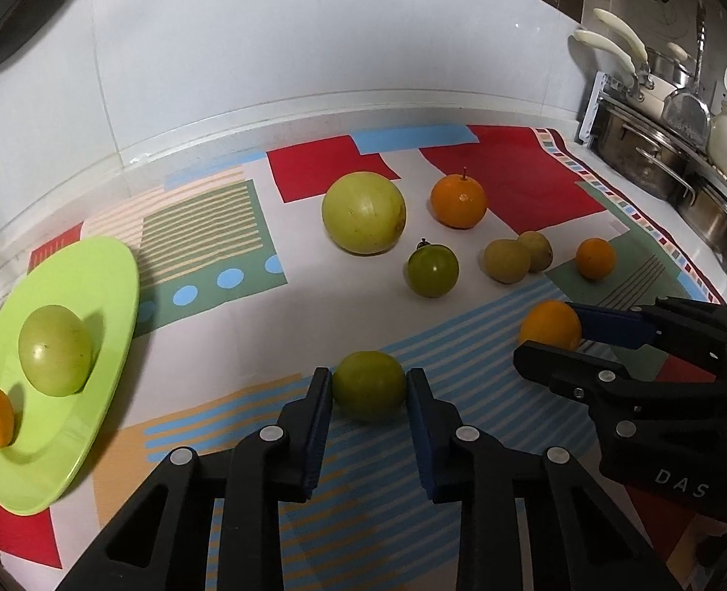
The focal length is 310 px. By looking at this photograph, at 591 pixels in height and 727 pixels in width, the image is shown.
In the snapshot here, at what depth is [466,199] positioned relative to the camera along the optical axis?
0.192m

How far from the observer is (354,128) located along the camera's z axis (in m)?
0.293

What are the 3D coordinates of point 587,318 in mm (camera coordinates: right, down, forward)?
(117, 12, 128)

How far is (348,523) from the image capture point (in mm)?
92

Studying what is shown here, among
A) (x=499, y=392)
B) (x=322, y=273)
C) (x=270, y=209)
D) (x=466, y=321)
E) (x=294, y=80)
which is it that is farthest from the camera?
(x=294, y=80)

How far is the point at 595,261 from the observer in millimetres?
168

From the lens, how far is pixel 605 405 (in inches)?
2.91

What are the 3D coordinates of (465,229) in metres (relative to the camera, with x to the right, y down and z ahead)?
(0.075, -0.048, 0.211)

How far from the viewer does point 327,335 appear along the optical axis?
15.0 cm

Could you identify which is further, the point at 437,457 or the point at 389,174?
the point at 389,174

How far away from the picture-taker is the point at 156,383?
126 millimetres

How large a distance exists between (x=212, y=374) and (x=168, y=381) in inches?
1.03

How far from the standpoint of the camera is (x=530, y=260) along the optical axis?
0.173 meters

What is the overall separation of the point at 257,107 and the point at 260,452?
29.9 cm

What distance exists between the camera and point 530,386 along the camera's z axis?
0.130 m

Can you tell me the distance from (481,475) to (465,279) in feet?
0.437

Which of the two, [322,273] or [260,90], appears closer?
[322,273]

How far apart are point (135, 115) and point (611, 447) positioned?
38.2 cm

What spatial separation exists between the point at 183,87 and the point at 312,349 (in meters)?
0.265

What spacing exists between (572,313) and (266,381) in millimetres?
152

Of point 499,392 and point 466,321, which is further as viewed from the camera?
point 466,321

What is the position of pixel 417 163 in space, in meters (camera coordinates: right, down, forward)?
(0.052, -0.130, 0.278)

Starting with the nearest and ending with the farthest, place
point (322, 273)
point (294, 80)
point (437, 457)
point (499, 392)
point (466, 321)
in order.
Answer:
point (437, 457), point (499, 392), point (466, 321), point (322, 273), point (294, 80)
